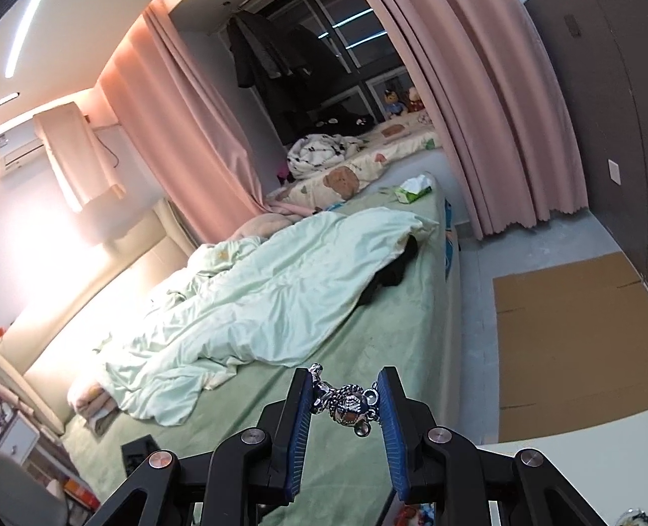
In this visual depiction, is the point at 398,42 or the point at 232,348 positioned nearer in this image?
the point at 232,348

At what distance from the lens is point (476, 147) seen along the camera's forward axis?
1.292 meters

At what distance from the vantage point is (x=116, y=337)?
45.18 inches

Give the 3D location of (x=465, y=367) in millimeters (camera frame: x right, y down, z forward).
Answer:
(496, 358, 958)

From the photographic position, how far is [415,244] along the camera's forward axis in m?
0.874

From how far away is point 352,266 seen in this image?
832 mm

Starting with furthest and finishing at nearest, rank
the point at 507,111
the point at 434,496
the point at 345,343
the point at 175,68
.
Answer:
the point at 175,68 > the point at 507,111 > the point at 345,343 > the point at 434,496

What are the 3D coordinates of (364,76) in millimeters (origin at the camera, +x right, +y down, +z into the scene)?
(306, -1555, 2215)

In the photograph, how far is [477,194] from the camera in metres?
1.414

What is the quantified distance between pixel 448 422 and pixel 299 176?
1779mm

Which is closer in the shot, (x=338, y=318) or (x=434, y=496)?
(x=434, y=496)

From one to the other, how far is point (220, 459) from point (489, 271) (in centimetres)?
151.0

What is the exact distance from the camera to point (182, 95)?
5.288 feet

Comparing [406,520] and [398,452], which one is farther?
[406,520]

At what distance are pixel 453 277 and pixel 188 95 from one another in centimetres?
182.7

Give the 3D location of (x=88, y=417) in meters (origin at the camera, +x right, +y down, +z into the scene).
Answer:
(-1.027, 0.610, 0.909)

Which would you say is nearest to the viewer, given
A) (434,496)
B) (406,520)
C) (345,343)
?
(434,496)

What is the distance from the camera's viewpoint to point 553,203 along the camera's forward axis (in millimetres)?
1283

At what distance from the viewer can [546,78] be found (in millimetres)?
974

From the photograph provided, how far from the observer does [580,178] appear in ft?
3.723

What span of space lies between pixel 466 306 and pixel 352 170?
3.274 feet

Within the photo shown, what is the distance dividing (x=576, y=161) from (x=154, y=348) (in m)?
2.131

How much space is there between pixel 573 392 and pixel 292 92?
2424 millimetres
